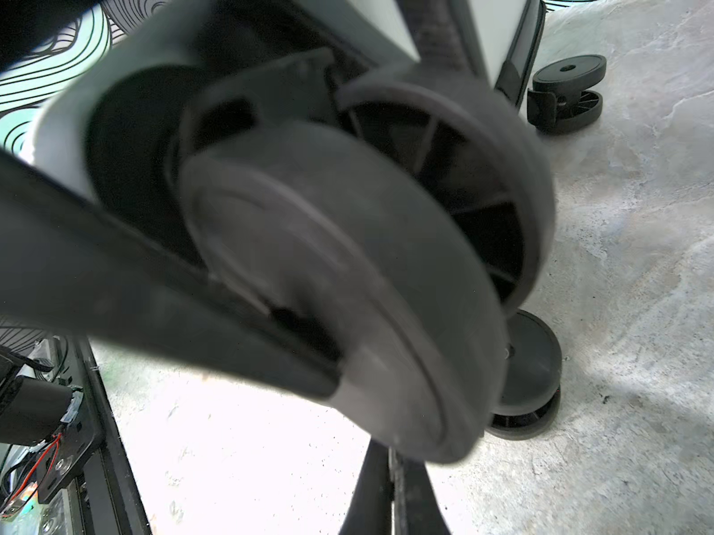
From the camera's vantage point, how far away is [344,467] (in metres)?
0.213

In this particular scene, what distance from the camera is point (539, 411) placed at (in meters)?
0.156

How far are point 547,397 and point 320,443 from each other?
16.4 centimetres

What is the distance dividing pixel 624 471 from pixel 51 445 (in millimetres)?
558

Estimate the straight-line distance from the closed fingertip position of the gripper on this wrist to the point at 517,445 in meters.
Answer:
0.115

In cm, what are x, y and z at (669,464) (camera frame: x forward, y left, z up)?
(12.9, -15.0, -8.9)

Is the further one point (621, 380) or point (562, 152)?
point (562, 152)

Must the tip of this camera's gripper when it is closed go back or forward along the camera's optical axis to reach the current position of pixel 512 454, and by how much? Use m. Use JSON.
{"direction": "forward", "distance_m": 0.067}

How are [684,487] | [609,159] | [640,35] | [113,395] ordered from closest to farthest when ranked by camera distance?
[684,487] < [609,159] < [640,35] < [113,395]

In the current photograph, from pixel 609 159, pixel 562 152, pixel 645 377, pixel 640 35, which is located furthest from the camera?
pixel 640 35

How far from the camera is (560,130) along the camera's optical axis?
10.57 inches

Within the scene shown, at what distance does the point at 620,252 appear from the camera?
18.9cm

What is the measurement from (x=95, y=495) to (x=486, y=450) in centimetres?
38.4

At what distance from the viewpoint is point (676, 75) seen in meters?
0.244

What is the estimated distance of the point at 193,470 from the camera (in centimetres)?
28.2

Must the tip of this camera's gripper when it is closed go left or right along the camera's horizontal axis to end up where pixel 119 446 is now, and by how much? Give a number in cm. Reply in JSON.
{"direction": "left", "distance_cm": 26.4}

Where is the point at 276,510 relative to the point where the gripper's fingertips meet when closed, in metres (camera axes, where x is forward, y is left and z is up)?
(0.126, 0.067, -0.111)

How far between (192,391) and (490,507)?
30.6cm

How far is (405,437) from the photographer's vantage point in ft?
0.217

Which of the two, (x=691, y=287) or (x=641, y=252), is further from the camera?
(x=641, y=252)

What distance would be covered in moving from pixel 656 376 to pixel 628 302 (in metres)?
0.043

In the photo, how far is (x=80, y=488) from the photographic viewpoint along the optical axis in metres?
0.347

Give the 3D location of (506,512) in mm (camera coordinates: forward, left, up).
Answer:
(151, -79, -120)

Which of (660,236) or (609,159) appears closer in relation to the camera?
(660,236)

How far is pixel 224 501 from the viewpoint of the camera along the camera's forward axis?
0.812 ft

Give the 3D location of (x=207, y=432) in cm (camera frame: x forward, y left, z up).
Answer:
(29.8, 13.7, -14.4)

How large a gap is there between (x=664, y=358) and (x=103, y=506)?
0.467 metres
